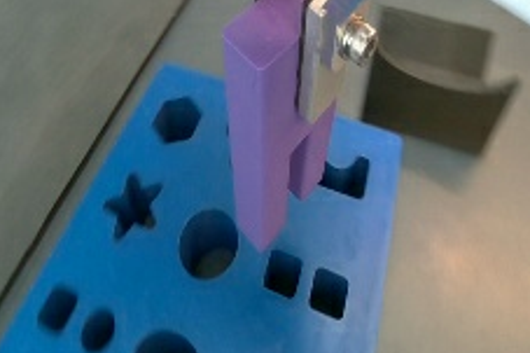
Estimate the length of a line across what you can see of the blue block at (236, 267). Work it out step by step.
Physical span ≈ 23.4 cm
Endpoints: (57, 245), (381, 286)
Span in pixels = √((381 − 57)² + (286 − 245)²) = 327 px
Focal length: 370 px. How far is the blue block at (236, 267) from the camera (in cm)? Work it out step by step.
Distance from the camera = focal length × physical span ÷ span in pixels = 370 × 23.4 ÷ 327 = 26.5 cm
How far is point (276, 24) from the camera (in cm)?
13.1
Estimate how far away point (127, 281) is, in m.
0.254
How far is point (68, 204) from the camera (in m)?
0.342
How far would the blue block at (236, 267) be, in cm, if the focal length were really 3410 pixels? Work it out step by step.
Distance from the camera = focal length × physical span ÷ span in pixels = 3410 × 23.4 ÷ 327 = 244.0 cm
